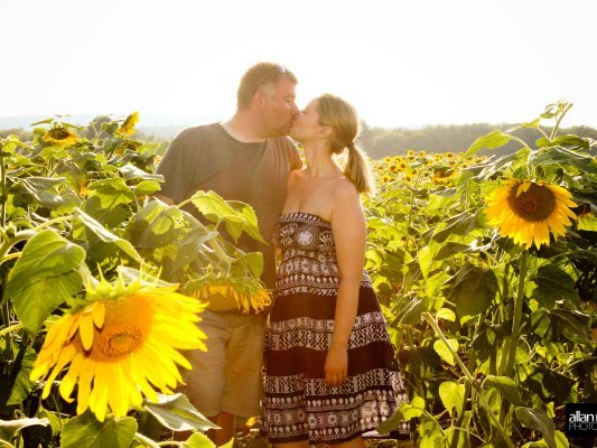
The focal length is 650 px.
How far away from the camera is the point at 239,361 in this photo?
2740 mm

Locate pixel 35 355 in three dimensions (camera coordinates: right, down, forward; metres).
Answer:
(-0.68, 0.34, 1.69)

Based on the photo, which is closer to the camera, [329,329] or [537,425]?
[537,425]

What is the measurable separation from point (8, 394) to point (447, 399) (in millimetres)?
1585

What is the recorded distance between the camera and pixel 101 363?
893mm

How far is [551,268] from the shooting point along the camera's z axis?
86.7 inches

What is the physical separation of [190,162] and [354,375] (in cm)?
109

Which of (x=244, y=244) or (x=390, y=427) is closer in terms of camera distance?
(x=390, y=427)

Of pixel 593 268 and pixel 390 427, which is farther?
pixel 593 268

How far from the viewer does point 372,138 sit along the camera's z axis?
2780 cm

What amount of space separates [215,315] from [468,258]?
43.3 inches

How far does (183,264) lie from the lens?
3.51 ft

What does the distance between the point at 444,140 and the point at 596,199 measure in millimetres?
24859

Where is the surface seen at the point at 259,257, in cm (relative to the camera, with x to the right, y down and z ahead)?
(-8, 7, 139)

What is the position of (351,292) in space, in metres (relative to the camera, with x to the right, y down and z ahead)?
(0.21, 0.27, 2.52)

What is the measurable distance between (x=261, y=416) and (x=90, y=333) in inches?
78.6

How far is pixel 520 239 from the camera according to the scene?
2.11 m

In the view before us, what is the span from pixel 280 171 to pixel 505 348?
3.77ft

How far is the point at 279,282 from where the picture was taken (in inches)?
104

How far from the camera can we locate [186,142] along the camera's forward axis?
104 inches

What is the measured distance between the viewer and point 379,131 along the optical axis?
96.8ft
